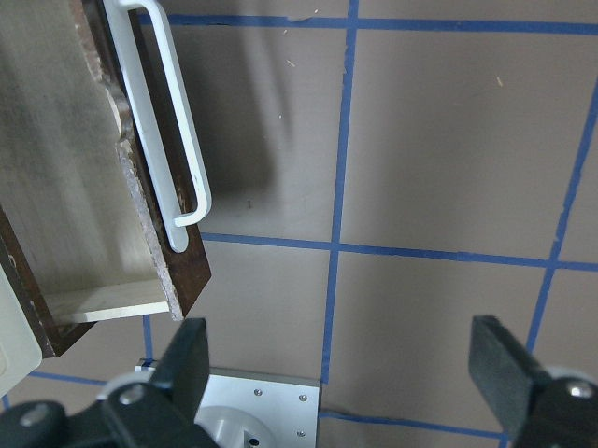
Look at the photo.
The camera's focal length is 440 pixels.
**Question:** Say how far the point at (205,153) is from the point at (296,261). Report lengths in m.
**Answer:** 0.162

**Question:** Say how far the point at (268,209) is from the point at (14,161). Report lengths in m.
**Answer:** 0.244

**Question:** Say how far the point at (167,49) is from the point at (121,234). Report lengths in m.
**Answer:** 0.170

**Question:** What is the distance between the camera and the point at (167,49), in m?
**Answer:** 0.298

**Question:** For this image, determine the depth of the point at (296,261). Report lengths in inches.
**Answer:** 20.3

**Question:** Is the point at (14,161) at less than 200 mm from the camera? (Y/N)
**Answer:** N

